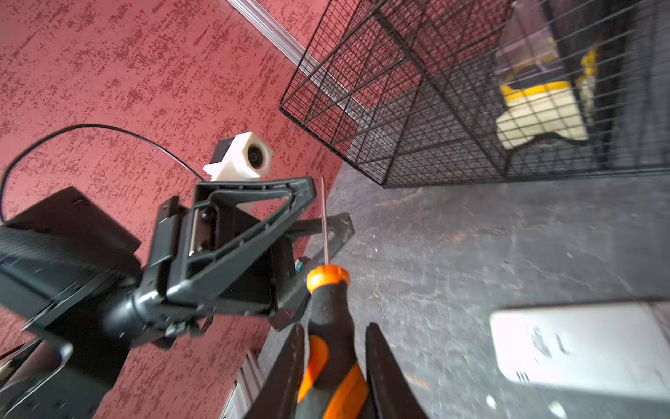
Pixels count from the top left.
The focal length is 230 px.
The orange-and-black screwdriver handle at (328,311) has a depth from the camera of eighty-nine millimetres.
Between the spot at pixel (321,311) and the orange-and-black screwdriver handle at (328,311), the distance is three millimetres.
The scene depth at the spot at pixel (367,211) is four hundred ninety-one millimetres.
A straight line from the spot at pixel (205,107) to the spot at pixel (464,186) would be five hundred seventy-one millimetres long.
In this photo, of the spot at pixel (321,311) and the spot at pixel (464,186), the one closer to the camera is the spot at pixel (321,311).
The range from the camera to the spot at pixel (158,243) is one hundred thirty-six millimetres.
